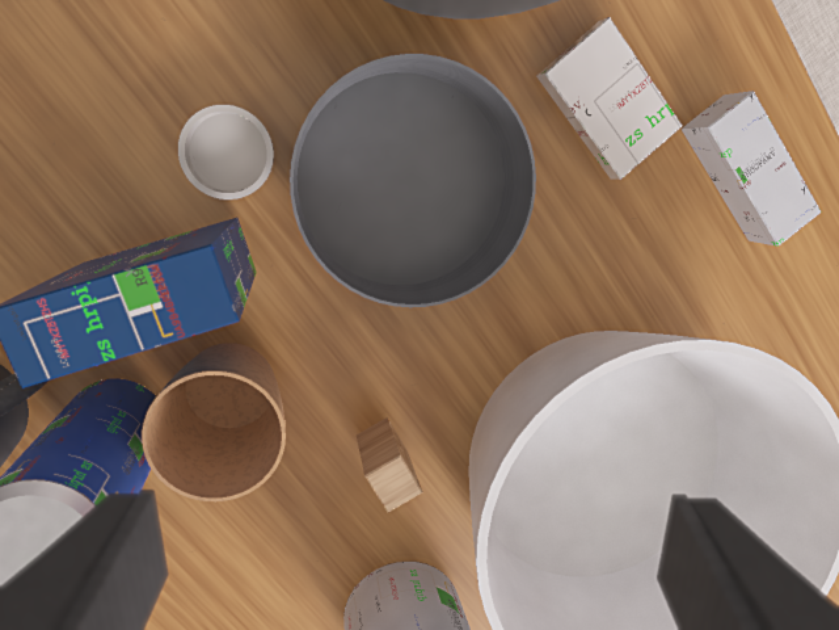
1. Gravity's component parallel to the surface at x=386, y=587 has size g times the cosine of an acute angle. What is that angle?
About 0°
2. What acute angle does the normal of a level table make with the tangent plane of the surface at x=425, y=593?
About 0°
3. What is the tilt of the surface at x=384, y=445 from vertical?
About 0°
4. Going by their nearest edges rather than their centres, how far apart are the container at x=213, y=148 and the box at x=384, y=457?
About 15.0 cm
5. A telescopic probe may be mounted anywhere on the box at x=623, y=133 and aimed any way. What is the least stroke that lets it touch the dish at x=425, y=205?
About 3.5 cm
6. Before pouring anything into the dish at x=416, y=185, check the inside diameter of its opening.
About 11.9 cm
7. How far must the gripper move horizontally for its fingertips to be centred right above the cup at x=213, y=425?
About 9.0 cm
